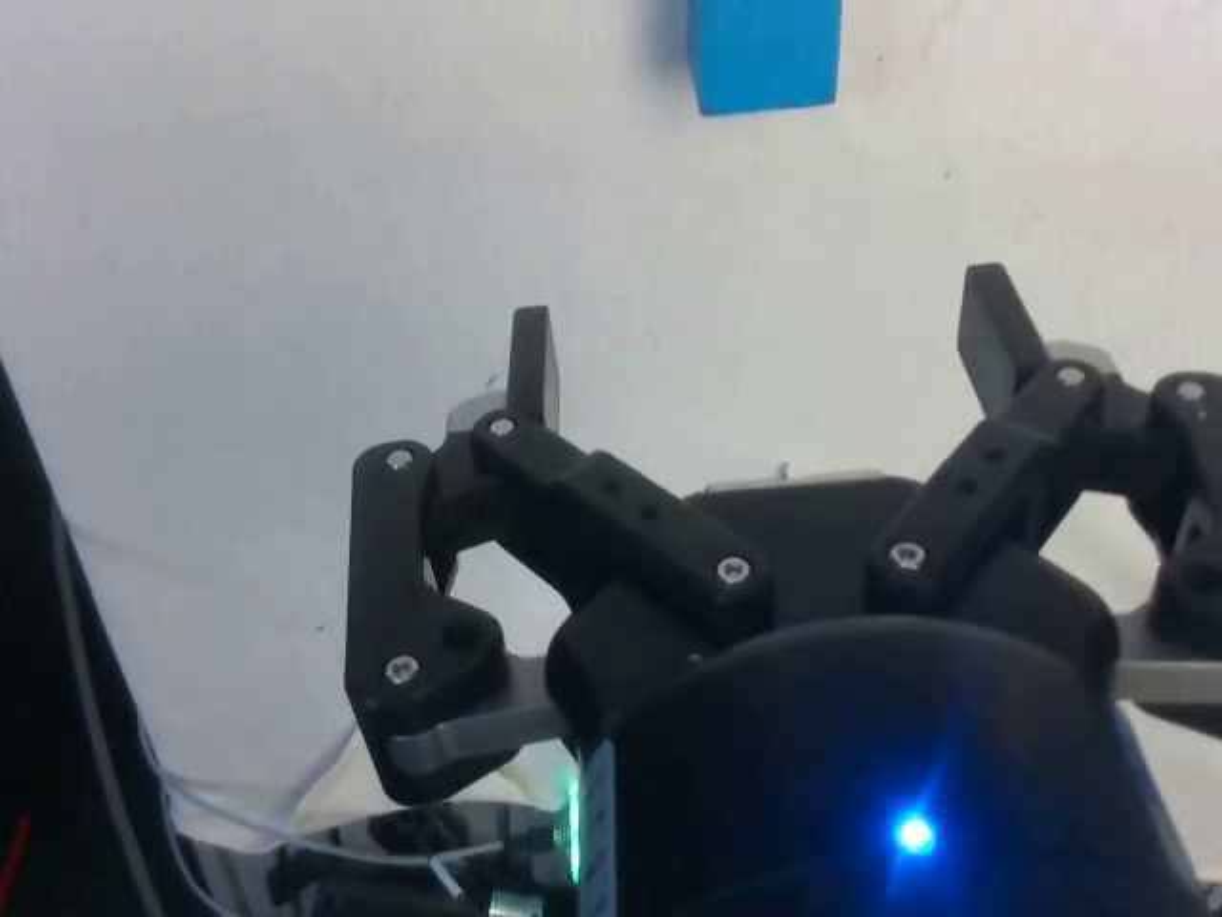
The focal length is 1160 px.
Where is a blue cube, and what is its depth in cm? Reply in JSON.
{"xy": [766, 56], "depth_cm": 40.5}
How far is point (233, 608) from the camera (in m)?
0.670
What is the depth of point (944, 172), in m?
0.495
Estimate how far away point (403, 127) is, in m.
0.475
